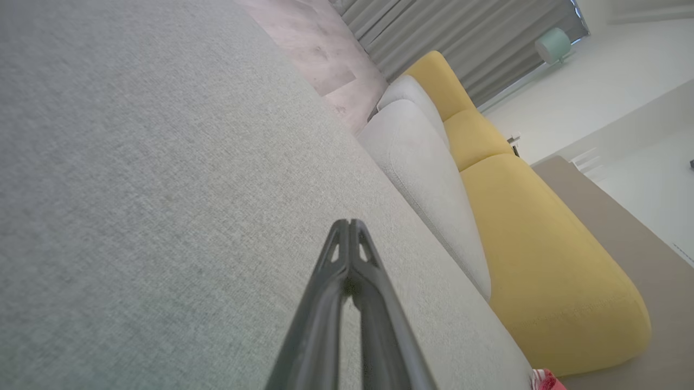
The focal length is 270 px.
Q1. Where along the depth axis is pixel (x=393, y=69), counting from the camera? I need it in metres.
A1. About 3.301 m.

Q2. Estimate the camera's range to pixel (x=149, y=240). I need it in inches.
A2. About 4.9 in.

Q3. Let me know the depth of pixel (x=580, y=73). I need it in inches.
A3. About 87.6 in.

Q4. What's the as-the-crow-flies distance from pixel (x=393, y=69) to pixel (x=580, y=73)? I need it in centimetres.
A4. About 190.7 cm.

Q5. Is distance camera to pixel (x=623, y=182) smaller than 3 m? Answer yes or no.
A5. Yes.

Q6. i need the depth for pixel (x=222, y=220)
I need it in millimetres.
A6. About 156 mm.

